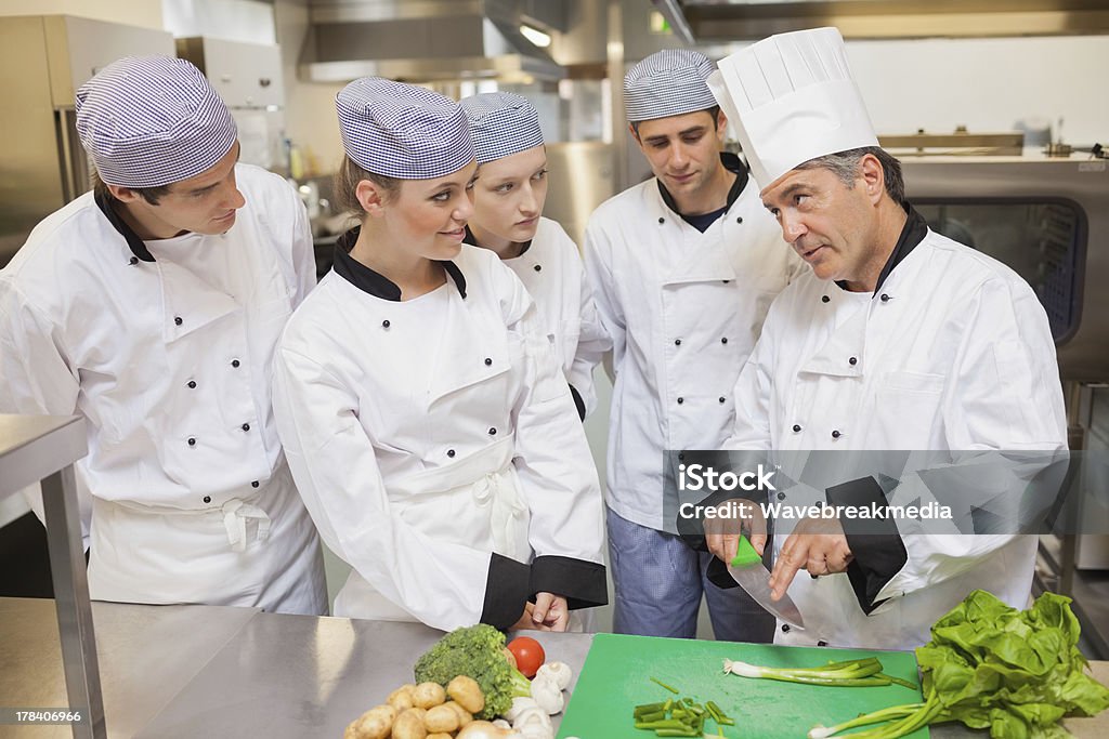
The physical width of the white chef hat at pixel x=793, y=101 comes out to 0.8 feet.
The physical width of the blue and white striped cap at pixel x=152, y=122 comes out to 0.8 feet.
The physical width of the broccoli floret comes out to 0.5 feet.
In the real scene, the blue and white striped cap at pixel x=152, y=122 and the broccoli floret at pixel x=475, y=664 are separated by 2.9 feet, point to point.
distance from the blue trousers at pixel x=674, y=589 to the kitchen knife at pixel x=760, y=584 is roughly 2.2 feet
